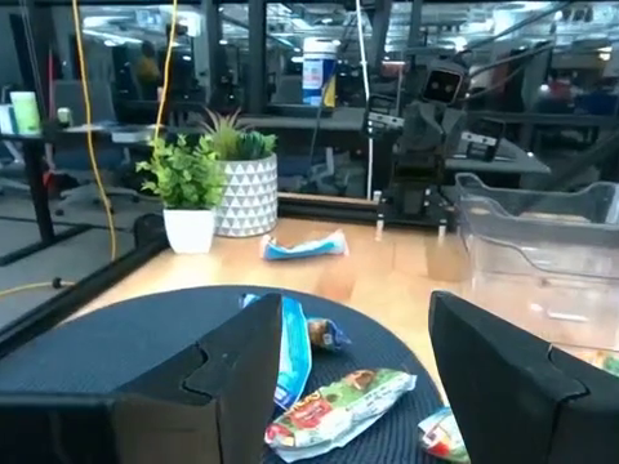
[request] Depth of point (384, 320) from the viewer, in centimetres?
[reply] Approximately 45.6 centimetres.
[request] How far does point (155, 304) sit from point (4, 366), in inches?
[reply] My estimate is 5.9 inches.
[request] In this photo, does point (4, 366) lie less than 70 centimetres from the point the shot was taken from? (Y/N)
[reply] Y
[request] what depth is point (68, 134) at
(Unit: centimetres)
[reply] Somewhere near 215.4 centimetres.
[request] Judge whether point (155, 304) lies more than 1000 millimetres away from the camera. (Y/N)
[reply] N
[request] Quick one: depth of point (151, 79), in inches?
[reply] I'd say 156.9 inches.
